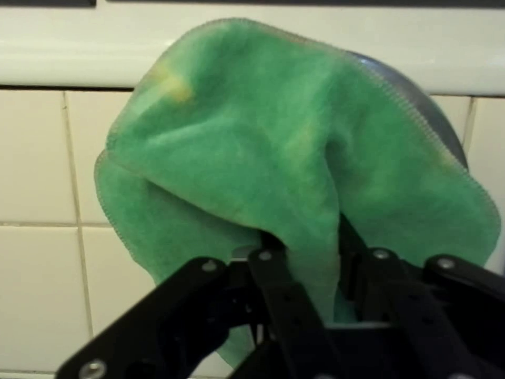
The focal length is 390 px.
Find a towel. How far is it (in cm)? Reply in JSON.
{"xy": [236, 132], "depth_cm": 14.1}
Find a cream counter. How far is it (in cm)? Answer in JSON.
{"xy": [0, 163], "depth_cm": 22.9}
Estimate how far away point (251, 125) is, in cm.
14.5
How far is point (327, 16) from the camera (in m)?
0.205
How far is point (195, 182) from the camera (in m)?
0.138
